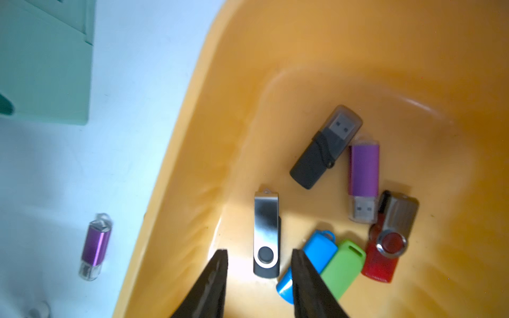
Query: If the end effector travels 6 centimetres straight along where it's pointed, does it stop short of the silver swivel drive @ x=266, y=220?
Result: No
